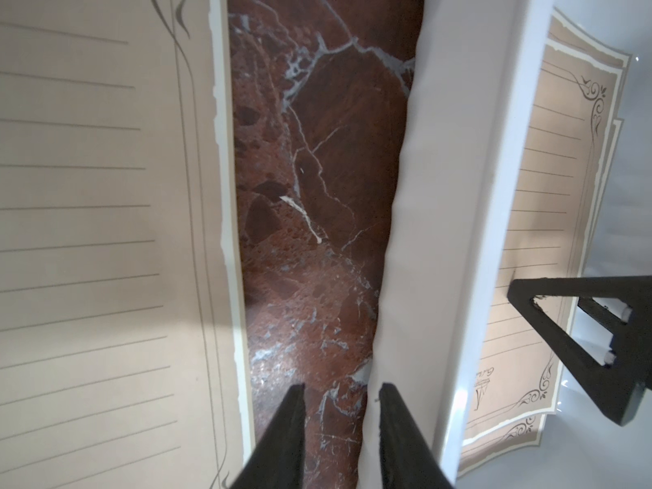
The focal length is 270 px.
Tell me the distance from the camera to the spot at (252, 211). (in inches)
4.5 inches
Is the spot at (49, 260) at less than 8.4 inches from the camera?
yes
Measure the straight-line distance from the spot at (526, 331) to the spot at (240, 356). (in inches)
8.1 inches
Please verify whether the lens is less than 20 inches from the spot at (542, 393).
yes
